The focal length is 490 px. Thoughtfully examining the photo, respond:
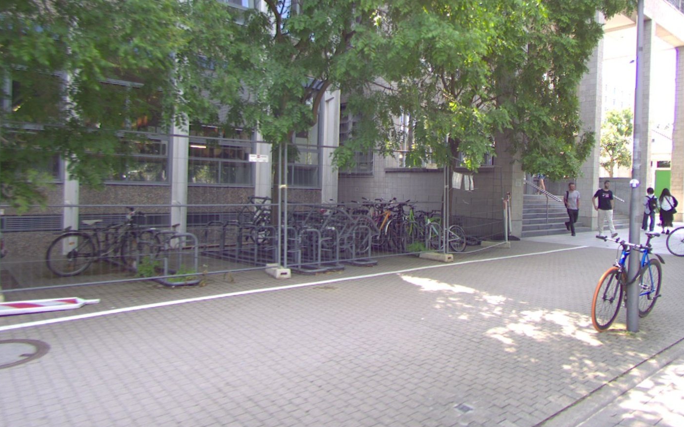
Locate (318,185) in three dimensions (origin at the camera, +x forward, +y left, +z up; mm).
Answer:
(17435, 832, 984)

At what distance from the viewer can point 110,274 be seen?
291 inches

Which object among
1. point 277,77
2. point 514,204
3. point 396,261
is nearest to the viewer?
point 277,77

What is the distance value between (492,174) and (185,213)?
9.14 meters

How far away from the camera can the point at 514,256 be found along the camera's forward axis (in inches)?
392

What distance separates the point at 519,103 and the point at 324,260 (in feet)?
15.1

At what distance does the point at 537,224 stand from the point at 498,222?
203 centimetres

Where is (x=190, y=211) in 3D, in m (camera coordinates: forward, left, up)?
(14.47, 4.46, 0.08)

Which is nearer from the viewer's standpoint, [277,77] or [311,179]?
[277,77]

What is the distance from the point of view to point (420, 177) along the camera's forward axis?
17.1 meters

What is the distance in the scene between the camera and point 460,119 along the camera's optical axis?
744 cm

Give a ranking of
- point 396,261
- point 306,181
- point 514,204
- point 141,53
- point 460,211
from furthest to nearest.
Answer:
point 306,181 → point 460,211 → point 514,204 → point 396,261 → point 141,53

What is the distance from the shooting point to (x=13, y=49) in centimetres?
456

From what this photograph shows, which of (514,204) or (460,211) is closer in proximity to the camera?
(514,204)

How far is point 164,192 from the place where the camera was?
14.0m

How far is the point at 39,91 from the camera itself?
5.71 meters

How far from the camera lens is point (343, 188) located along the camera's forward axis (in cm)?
2045

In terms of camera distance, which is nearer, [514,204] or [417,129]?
[417,129]

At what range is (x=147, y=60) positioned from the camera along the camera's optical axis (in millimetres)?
5534

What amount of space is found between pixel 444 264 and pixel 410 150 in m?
2.22

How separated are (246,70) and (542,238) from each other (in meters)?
10.4

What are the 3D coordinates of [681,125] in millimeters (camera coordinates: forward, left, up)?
(24646, -17626, 4389)

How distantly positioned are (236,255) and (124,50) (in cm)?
463
